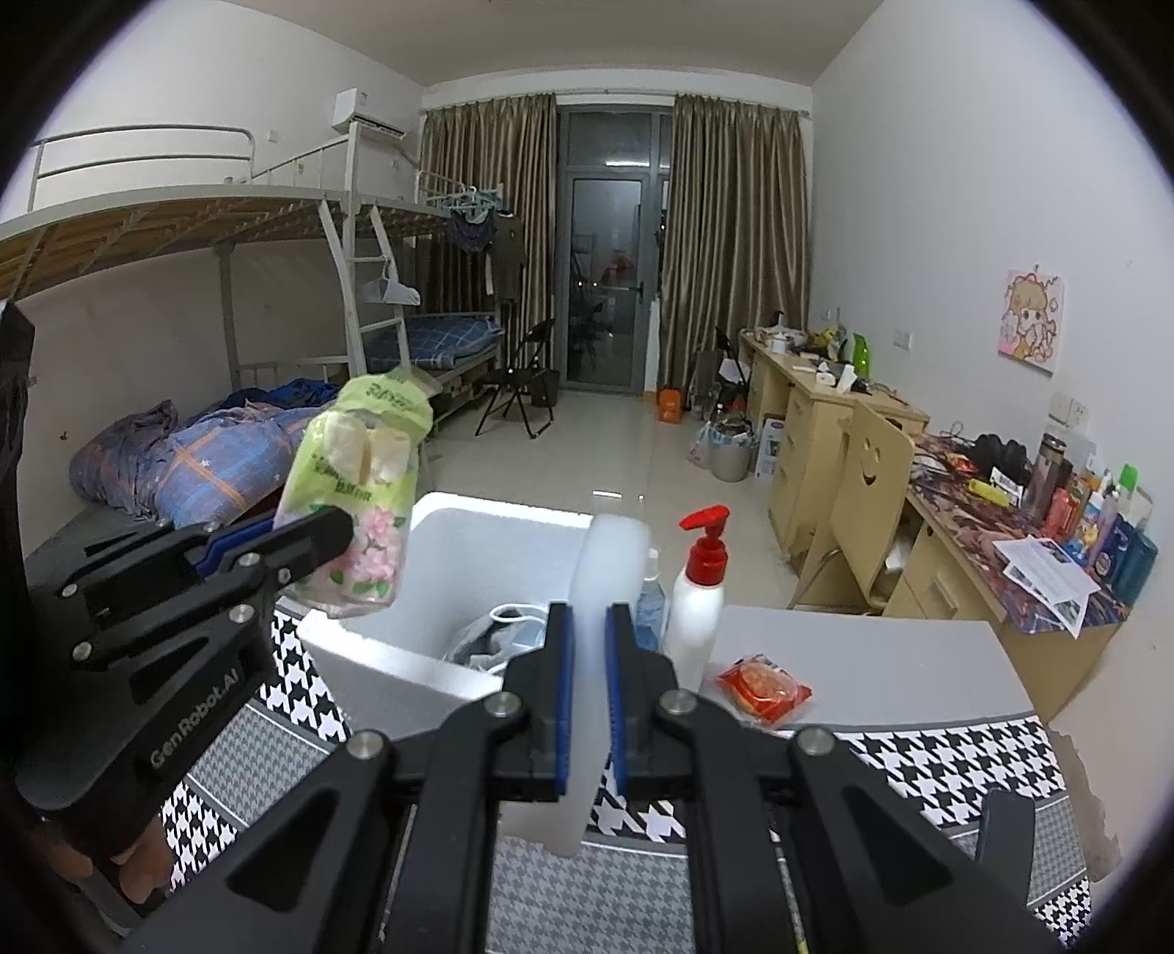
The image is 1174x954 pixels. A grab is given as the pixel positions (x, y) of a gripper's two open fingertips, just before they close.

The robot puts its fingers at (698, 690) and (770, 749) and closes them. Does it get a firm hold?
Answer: No

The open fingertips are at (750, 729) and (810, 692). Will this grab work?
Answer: Yes

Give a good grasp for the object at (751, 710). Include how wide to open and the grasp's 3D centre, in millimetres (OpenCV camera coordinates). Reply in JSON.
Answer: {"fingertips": [[718, 669], [787, 727]], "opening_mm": 90, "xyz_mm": [150, 181, 365]}

